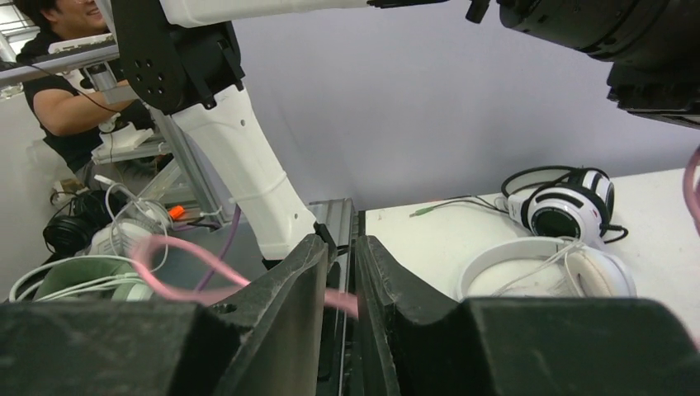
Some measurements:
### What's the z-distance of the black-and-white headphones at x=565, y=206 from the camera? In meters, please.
0.487 meters

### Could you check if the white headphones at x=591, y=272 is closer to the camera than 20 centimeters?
No

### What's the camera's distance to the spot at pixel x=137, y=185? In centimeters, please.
120.4 centimeters

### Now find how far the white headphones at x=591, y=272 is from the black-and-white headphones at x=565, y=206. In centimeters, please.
10.8 centimeters

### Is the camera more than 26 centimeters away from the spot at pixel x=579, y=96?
Yes

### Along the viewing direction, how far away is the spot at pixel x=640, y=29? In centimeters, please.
19.8 centimeters

